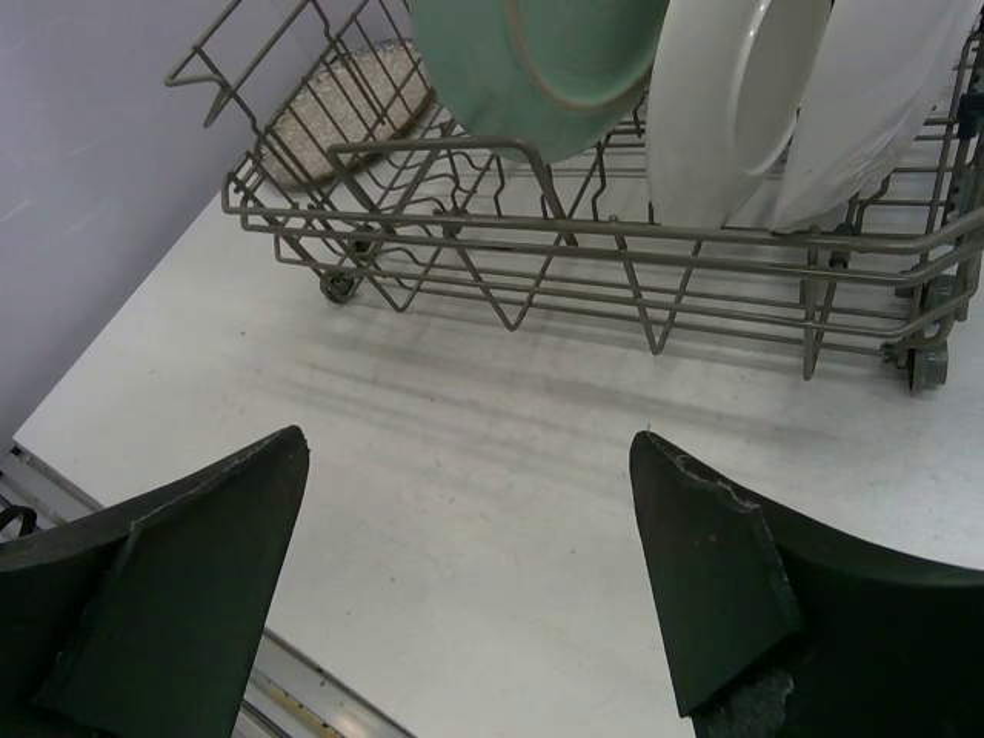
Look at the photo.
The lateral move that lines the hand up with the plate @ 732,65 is 4.8 inches to the right.
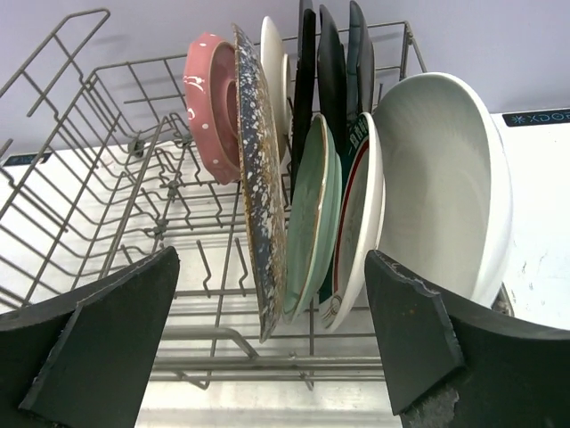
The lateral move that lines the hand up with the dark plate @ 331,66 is 1.9 inches to the right.
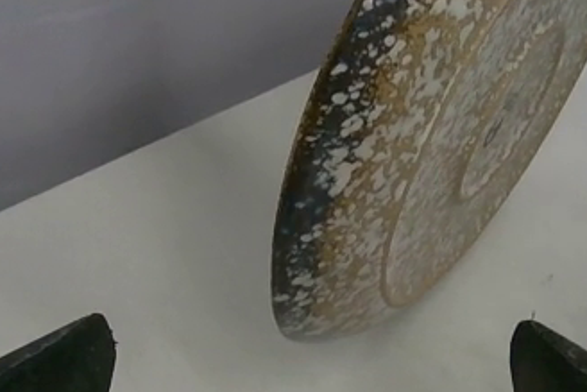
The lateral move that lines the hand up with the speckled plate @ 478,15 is 1.8 inches to the right.
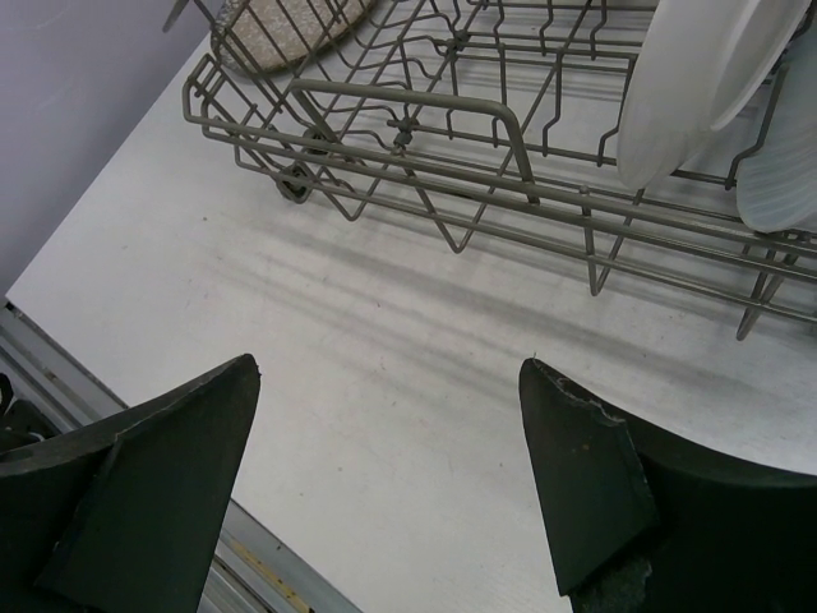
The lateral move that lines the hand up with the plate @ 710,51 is 5.7 inches to the right.
